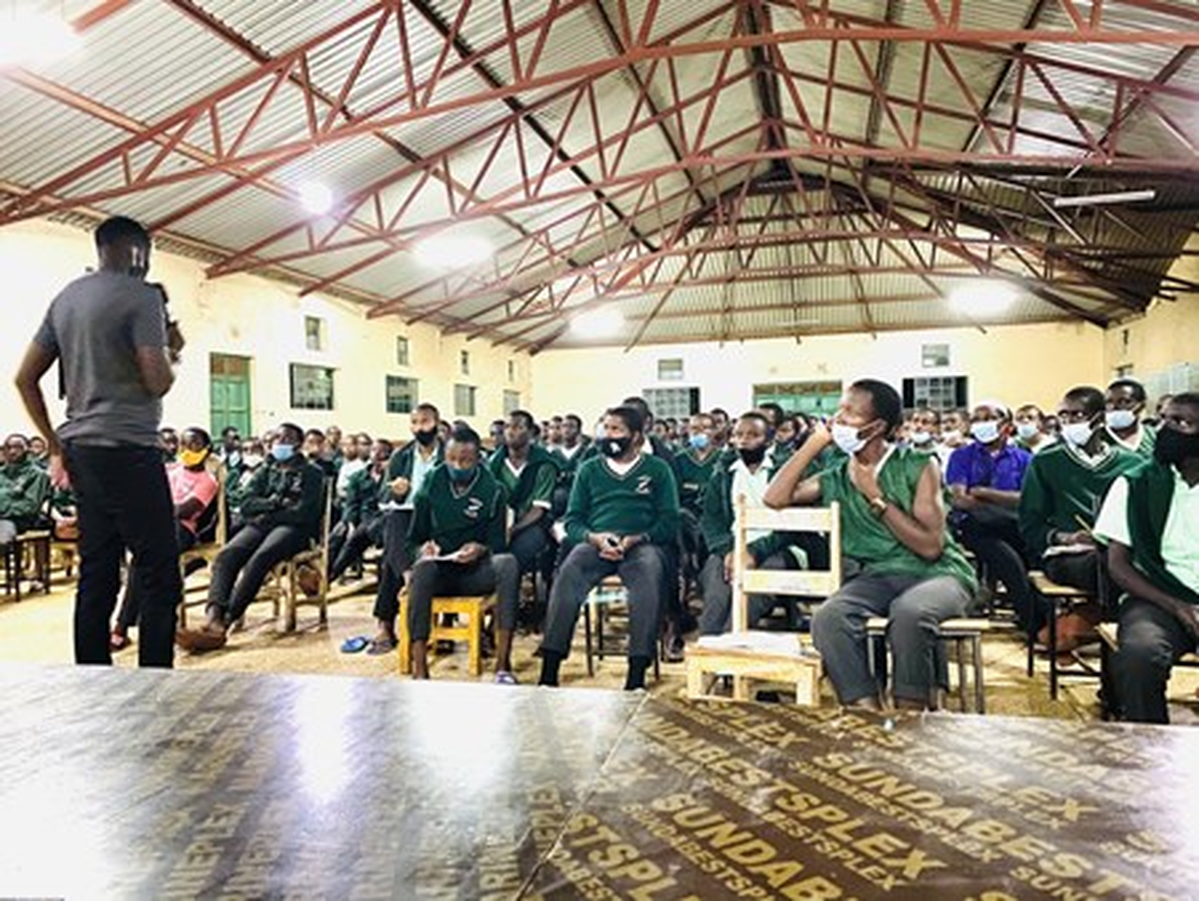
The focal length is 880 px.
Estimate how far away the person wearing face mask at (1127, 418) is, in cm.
402.7
